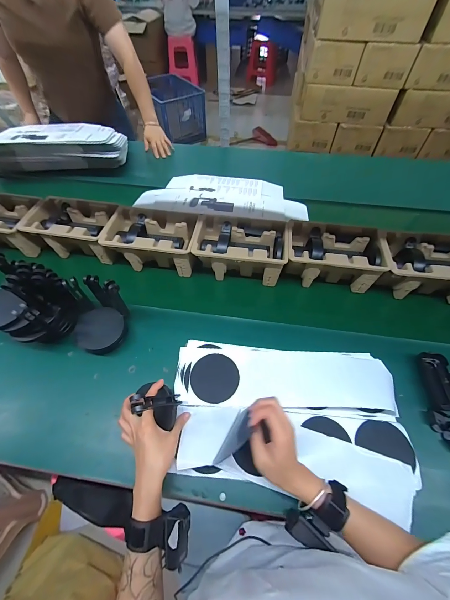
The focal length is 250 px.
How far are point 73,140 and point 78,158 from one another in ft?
0.203

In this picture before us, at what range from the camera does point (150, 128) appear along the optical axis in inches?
41.17

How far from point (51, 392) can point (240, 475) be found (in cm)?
40.2

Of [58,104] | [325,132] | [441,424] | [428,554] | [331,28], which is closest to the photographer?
[428,554]

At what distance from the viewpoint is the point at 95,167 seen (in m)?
0.997

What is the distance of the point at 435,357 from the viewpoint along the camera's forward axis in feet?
1.717

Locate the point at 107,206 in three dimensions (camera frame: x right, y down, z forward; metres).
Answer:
(-0.321, -0.255, 0.690)

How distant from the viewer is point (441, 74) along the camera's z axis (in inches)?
50.86

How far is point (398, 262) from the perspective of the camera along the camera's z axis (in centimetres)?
56.8

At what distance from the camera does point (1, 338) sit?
0.577 meters

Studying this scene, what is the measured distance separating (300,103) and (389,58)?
466mm

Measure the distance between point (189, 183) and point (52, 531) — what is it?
1.358 meters

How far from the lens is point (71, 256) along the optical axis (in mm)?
741

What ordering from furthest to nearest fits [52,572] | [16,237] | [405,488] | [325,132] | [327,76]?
[325,132], [327,76], [52,572], [16,237], [405,488]

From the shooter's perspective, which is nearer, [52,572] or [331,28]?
[52,572]

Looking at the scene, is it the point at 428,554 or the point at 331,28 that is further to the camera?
the point at 331,28

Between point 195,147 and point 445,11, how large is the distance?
1303 mm

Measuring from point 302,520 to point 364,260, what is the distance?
0.498 metres

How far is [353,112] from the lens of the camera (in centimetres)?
146.7

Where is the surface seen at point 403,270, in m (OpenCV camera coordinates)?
(0.393, -0.064, 0.554)

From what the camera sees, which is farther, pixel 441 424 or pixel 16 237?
pixel 16 237

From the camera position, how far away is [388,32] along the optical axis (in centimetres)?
121.3

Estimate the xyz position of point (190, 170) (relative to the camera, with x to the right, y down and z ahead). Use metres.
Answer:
(-0.159, -0.590, 1.153)
